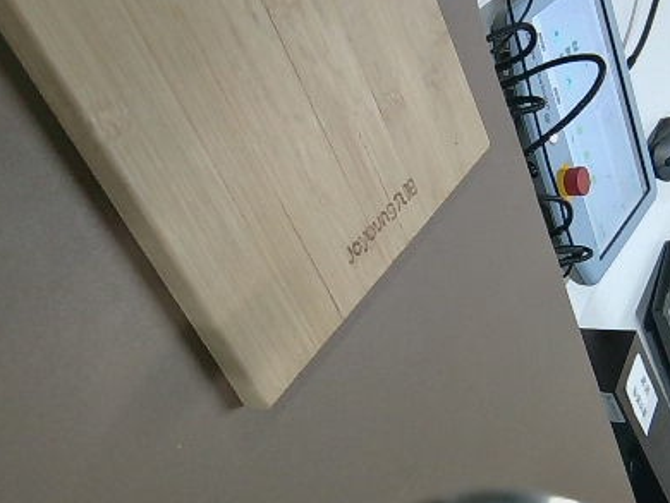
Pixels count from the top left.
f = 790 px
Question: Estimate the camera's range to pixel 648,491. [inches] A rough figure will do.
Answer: 34 inches, roughly.

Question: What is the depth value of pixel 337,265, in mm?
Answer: About 393 millimetres from the camera.

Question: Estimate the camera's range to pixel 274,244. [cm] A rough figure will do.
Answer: I'd say 36 centimetres.

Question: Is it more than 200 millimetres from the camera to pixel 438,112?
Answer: Yes

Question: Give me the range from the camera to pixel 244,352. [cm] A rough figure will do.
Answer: Somewhere near 35 centimetres.

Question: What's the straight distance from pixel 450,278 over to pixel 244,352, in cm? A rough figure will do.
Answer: Best guess: 18 centimetres.

